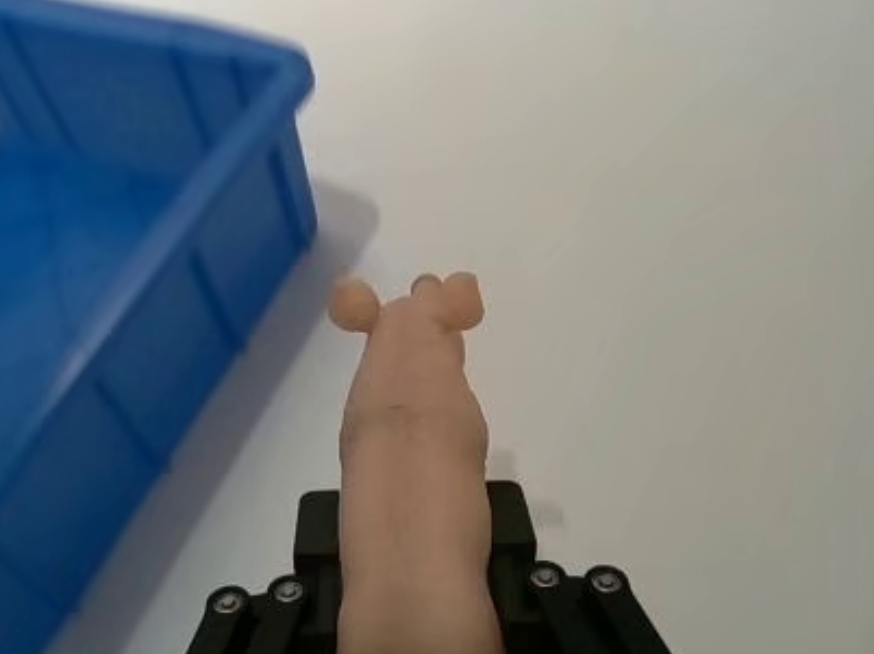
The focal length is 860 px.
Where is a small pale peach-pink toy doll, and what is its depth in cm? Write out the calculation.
Pixel: (409, 409)
Edges: (341, 488), (484, 482)
Apparent size = √((484 - 341)² + (488 - 482)²) = 143 px
Real size ≈ 2.6 cm
Distance = focal length · real size / apparent size = 860 · 2.6 / 143 = 15.6 cm
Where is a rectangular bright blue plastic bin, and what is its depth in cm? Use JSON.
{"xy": [264, 170], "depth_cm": 26.6}
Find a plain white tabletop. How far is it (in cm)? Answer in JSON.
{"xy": [738, 170], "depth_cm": 31.4}
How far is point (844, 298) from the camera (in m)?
0.28
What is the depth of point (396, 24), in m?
0.39
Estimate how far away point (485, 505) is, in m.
0.16
